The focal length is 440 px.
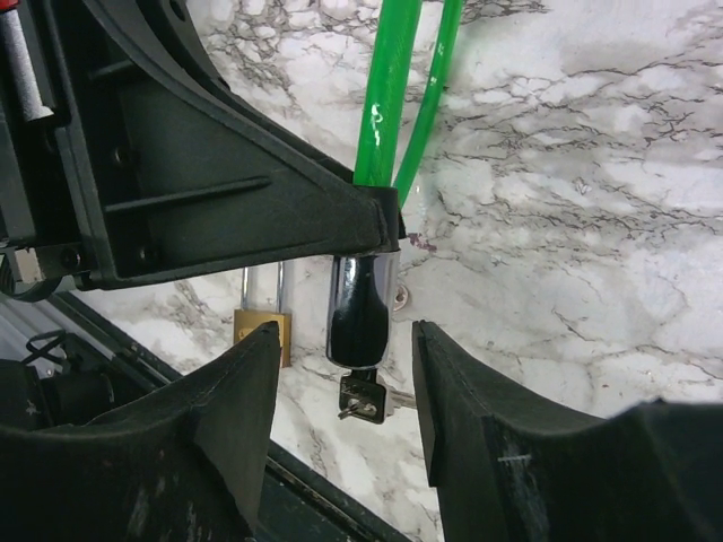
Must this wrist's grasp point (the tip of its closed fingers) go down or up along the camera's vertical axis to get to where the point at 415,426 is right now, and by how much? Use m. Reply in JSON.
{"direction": "down", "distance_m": 0.092}

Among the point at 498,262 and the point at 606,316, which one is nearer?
the point at 606,316

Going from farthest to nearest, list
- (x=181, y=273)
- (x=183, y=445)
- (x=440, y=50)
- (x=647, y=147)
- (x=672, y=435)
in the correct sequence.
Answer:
(x=440, y=50), (x=647, y=147), (x=181, y=273), (x=183, y=445), (x=672, y=435)

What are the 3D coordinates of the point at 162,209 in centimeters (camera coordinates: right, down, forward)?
(-6.2, -2.0, 13.6)

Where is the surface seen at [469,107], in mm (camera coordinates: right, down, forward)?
(72, -115, 306)

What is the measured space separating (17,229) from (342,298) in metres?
0.093

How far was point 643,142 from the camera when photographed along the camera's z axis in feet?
0.842

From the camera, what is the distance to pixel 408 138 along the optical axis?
1.074 ft

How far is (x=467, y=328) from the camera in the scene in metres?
0.306

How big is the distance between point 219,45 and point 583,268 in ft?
1.242

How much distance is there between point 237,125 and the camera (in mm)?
125

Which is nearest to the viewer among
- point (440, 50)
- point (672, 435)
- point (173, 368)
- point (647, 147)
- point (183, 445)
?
point (672, 435)

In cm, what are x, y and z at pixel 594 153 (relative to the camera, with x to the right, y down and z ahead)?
(14.1, -7.4, 26.9)

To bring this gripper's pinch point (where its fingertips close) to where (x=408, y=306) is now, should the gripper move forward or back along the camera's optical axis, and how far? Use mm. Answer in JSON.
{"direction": "forward", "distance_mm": 178}

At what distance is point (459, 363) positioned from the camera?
0.335 ft

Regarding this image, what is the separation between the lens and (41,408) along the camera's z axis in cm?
41.0

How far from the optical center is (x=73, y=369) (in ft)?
1.670

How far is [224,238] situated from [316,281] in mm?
231

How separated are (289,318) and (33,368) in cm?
27.7

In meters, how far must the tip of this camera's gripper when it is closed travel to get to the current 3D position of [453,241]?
0.181

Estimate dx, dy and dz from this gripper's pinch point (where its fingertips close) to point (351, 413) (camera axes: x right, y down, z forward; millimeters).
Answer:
(1, 30, 8)

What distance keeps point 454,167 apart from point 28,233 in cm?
25.3

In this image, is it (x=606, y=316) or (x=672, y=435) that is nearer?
(x=672, y=435)

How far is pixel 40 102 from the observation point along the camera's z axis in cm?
12.0

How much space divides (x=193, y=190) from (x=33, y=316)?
603 millimetres

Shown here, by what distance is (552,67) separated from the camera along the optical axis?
280mm

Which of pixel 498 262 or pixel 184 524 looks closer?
pixel 184 524
